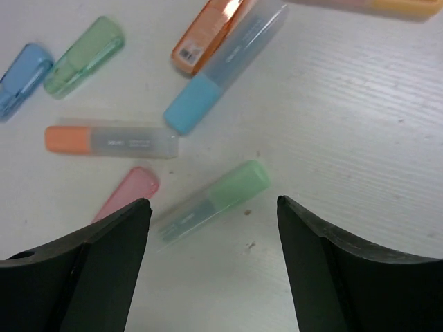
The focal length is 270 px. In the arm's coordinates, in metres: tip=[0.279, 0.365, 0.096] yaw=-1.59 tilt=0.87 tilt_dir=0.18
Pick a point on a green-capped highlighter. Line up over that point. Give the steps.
Green-capped highlighter: at (211, 200)
Where the gripper would land: (233, 191)
Gap right in the picture: about -0.020 m
Gap up in the picture: about -0.008 m
Picture right, in the arm's axes = (cos(yaw), sin(yaw)) = (cos(-1.59), sin(-1.59)) = (-0.019, -1.000)
Picture up, in the arm's axes = (-sin(yaw), cos(yaw)) = (1.000, -0.019)
Move = gap right * picture right + gap up * picture up = -0.020 * (-0.019, -1.000) + (-0.008) * (1.000, -0.019) = (-0.008, 0.020) m
Target = tip + move = (0.279, 0.365) + (-0.008, 0.020) = (0.271, 0.385) m
Distance to move = sqrt((-0.008)^2 + 0.020^2) = 0.022 m
Already lined up (within 0.02 m)? 0.022 >= 0.02, so no
